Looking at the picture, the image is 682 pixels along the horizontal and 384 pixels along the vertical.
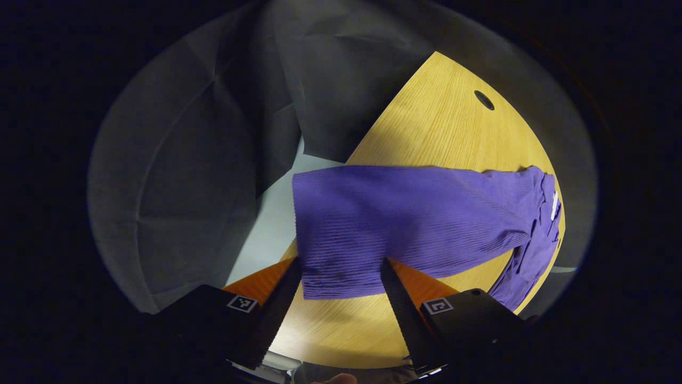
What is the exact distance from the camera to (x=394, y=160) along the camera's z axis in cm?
15.7

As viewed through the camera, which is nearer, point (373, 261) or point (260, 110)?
point (373, 261)

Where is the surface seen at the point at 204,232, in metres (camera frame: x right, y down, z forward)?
(-0.388, 0.118, 0.367)

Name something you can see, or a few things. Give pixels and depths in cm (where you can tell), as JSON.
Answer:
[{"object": "white label", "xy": [554, 205]}, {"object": "wooden table", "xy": [442, 133], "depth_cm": 16.4}, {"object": "purple ribbed garment", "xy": [426, 218], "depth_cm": 14.8}]

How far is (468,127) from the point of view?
0.17m

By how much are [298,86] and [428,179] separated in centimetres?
52.3

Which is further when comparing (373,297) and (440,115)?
(440,115)

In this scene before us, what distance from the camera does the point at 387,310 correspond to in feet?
0.44

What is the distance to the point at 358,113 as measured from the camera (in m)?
0.48

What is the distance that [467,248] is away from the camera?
141 mm

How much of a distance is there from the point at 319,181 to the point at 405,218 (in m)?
0.09

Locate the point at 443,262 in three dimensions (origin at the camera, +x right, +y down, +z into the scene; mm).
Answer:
(104, 76, 137)

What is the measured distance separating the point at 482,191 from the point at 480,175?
23 millimetres

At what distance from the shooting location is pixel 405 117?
0.537ft

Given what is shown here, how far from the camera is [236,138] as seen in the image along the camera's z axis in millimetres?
380

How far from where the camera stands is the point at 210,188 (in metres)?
0.34

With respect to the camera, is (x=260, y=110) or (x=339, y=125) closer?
(x=260, y=110)

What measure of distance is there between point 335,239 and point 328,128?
0.56 m
